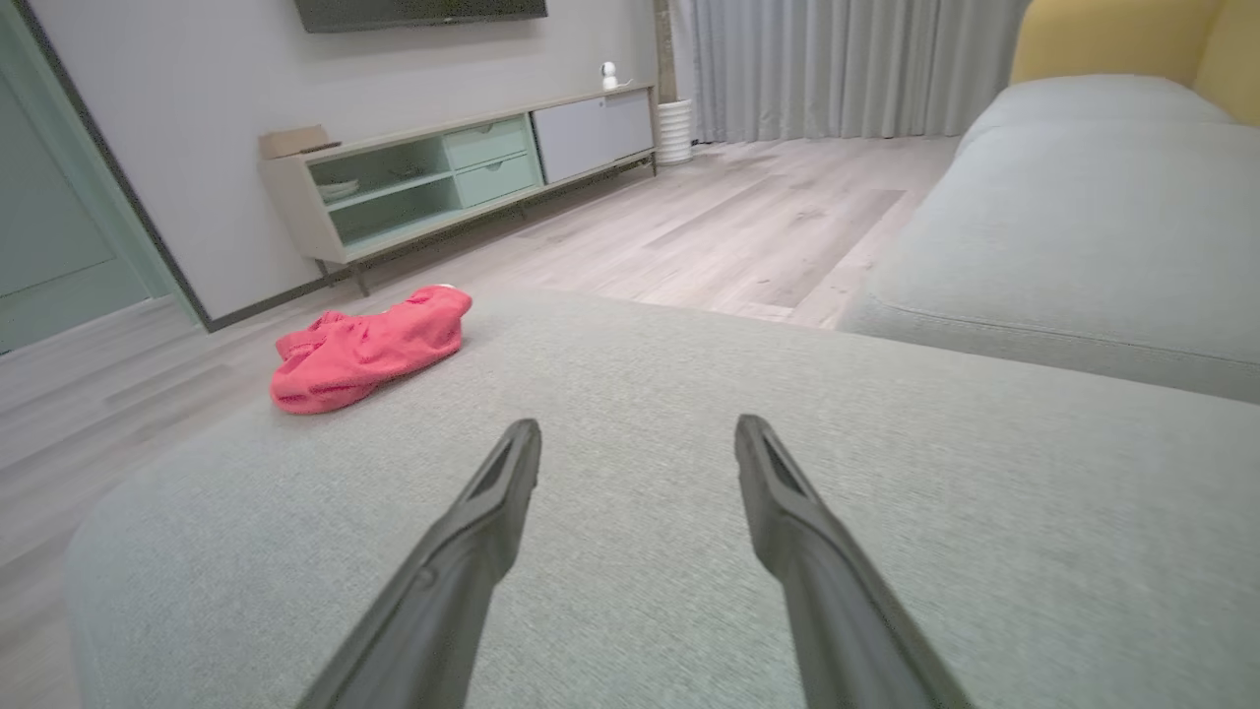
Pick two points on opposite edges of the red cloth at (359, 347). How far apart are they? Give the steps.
Real size ≈ 18.1 cm
Opposite edges: (271, 391), (467, 294)
Size in the image = √((467 − 271)² + (391 − 294)²) = 219 px
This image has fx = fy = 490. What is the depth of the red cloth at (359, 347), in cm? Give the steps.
Depth = focal length × real size / size in the image = 490 × 18.1 / 219 = 40.5 cm
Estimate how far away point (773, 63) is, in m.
3.284
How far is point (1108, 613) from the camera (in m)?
0.165
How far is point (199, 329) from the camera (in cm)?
184.3
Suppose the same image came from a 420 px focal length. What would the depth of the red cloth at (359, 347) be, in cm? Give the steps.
Depth = focal length × real size / size in the image = 420 × 18.1 / 219 = 34.7 cm
